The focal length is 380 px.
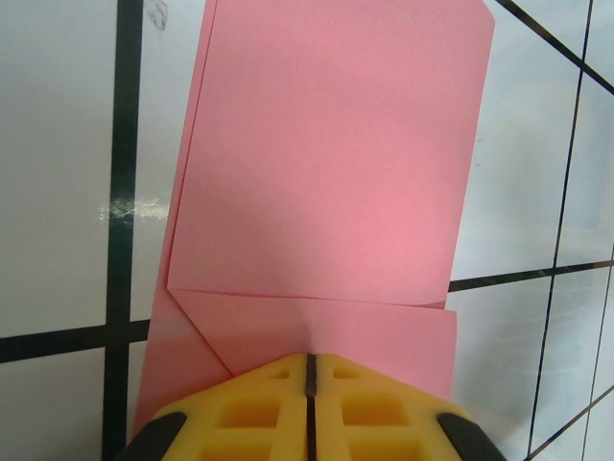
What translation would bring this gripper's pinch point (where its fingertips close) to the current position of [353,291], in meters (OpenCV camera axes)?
(0.012, -0.018, 0.008)

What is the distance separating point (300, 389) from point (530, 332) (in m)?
0.153

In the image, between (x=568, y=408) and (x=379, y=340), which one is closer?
(x=379, y=340)

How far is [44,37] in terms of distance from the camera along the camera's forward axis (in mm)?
56

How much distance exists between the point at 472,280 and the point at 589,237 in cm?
12.9

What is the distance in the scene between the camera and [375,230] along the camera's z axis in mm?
105

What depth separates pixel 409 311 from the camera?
0.117 metres

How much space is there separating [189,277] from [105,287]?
15 millimetres

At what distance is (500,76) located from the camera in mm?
135

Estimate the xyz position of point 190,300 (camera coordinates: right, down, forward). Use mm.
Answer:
(-23, 13, 74)

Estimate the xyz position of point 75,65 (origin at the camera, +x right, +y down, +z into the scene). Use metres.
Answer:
(-0.036, -0.026, 0.058)

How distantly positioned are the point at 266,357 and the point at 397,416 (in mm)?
32

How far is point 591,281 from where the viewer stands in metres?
0.228

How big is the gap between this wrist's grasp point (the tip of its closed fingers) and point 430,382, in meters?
0.058

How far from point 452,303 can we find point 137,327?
4.14 inches

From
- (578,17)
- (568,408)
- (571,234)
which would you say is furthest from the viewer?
(568,408)

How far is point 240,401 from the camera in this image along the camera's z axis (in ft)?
0.234

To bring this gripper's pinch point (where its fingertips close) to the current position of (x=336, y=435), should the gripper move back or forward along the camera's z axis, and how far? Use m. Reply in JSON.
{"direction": "back", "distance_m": 0.035}

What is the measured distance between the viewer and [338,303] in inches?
3.89

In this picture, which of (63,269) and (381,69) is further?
(381,69)

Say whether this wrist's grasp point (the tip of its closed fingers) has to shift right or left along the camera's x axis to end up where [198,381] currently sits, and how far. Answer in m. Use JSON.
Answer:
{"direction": "left", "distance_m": 0.023}

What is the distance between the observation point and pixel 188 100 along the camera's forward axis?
7.0cm

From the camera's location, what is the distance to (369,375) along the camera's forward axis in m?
0.078

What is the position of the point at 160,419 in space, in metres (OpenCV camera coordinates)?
(-0.024, 0.031, 0.063)

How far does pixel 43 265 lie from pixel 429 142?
10.2cm

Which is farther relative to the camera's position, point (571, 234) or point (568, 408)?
point (568, 408)

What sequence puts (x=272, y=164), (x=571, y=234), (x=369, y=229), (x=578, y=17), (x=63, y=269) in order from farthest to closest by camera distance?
(x=571, y=234) → (x=578, y=17) → (x=369, y=229) → (x=272, y=164) → (x=63, y=269)
